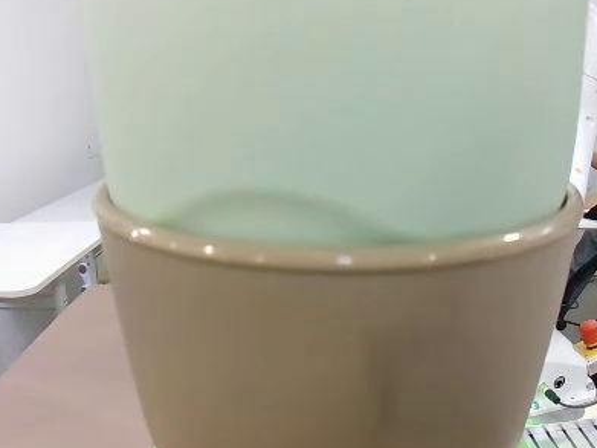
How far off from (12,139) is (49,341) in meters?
1.969

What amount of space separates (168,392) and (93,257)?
1.482m

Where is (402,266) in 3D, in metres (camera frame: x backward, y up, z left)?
(-0.064, -0.005, -0.012)

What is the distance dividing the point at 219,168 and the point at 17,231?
1.650 m

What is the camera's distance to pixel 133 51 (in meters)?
0.065

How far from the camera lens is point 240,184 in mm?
66

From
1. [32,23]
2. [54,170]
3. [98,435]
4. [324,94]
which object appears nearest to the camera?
[324,94]

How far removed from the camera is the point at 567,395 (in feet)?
2.642

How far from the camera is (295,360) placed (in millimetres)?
68

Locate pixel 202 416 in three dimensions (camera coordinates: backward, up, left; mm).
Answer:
(-77, -28, 14)

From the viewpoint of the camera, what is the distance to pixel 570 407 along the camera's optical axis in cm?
78.7

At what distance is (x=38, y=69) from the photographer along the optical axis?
103.39 inches

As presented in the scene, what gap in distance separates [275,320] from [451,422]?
0.102 ft

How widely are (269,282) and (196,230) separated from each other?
1.2 centimetres

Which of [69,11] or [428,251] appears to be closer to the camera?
[428,251]

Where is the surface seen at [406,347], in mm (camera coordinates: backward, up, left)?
(-68, -15, -14)

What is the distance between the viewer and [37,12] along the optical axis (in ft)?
8.373

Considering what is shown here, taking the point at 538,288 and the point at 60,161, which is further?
the point at 60,161

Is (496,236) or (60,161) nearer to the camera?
(496,236)

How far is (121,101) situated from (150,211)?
0.015 metres

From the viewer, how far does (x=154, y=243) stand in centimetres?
6.9

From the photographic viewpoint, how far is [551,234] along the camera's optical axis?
70 millimetres

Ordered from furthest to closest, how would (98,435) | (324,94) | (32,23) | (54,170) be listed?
1. (54,170)
2. (32,23)
3. (98,435)
4. (324,94)
